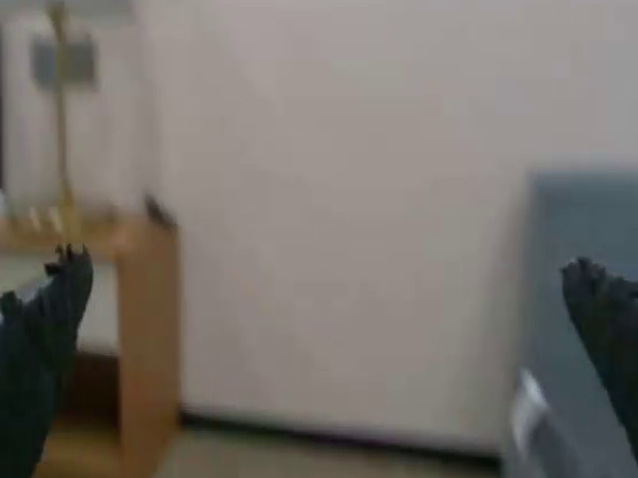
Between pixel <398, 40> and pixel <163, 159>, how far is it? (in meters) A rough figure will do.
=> 0.6
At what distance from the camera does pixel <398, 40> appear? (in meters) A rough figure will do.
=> 1.3
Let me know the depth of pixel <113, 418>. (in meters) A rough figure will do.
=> 1.3
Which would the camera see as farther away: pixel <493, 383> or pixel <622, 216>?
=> pixel <493, 383>
